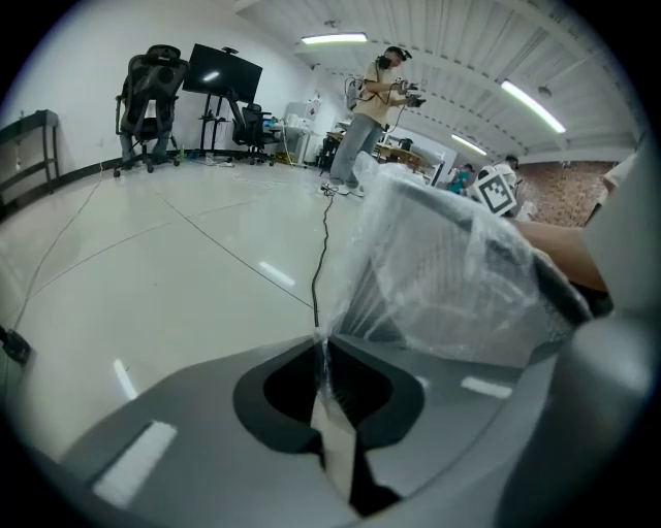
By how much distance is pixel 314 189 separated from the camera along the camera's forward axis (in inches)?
52.71

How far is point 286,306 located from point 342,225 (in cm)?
56.6

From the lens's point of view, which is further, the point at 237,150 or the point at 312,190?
the point at 237,150

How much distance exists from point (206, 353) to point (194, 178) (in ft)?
4.008

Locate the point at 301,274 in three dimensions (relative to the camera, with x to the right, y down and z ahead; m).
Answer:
(-0.066, 0.033, 0.396)

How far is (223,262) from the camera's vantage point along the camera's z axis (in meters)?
0.345

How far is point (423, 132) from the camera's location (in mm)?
3862

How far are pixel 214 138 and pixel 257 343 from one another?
3130 millimetres

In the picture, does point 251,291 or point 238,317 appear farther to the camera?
point 251,291

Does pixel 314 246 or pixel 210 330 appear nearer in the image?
pixel 210 330

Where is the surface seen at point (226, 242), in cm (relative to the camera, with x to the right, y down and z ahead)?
(-28.9, -5.5, 40.6)

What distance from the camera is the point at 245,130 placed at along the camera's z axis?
161.2cm

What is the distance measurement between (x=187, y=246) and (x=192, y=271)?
11.0 cm

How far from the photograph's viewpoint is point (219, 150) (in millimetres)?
2054

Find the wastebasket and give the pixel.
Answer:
(563, 293)

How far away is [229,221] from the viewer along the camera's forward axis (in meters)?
0.504

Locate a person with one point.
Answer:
(371, 112)

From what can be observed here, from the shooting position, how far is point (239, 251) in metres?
0.394

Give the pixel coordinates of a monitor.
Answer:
(223, 73)

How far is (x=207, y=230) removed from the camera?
0.421 meters
